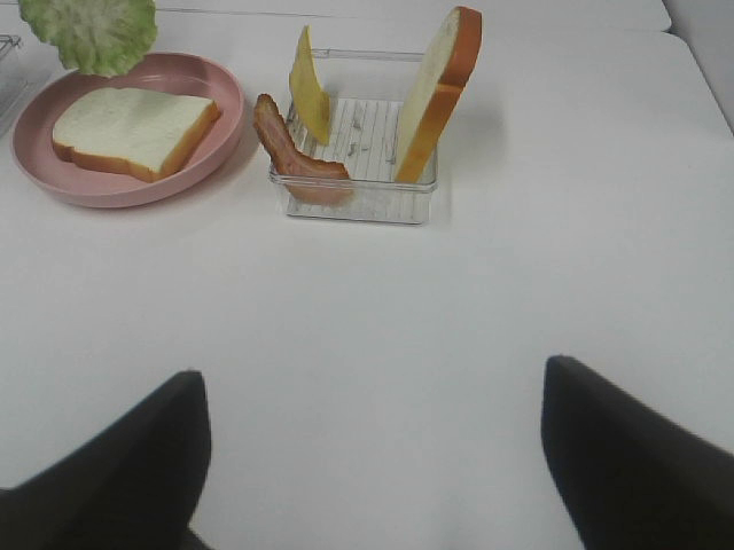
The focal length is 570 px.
If the hand keeps moving straight where it points, how far until the fingertips are level with the bacon strip?

35.2 cm

How far apart are the jaw tips and the green lettuce leaf?

44.9 cm

Please say if the bacon strip is on the left or right of the tool.

left

